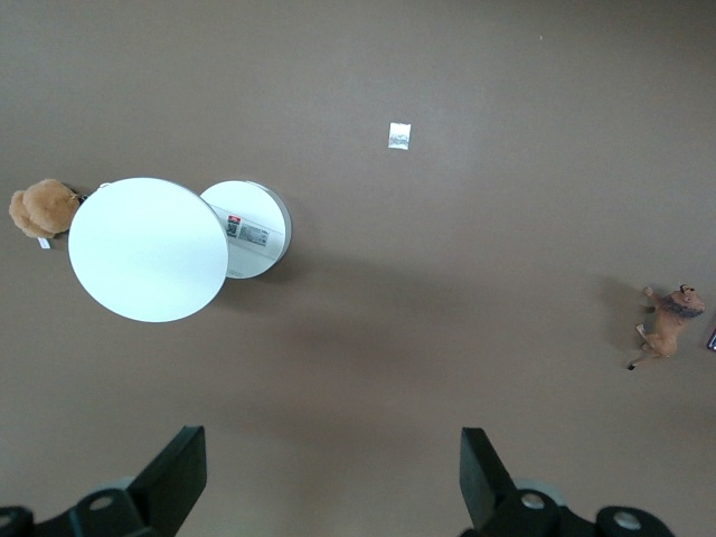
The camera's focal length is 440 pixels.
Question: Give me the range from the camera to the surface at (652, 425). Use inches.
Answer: 23.0

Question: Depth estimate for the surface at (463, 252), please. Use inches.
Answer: 21.4

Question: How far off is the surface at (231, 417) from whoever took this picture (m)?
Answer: 0.597

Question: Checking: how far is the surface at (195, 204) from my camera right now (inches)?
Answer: 12.8

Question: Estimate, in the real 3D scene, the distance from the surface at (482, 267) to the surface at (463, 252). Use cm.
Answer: 3.2

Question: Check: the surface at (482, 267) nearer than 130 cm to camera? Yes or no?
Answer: yes

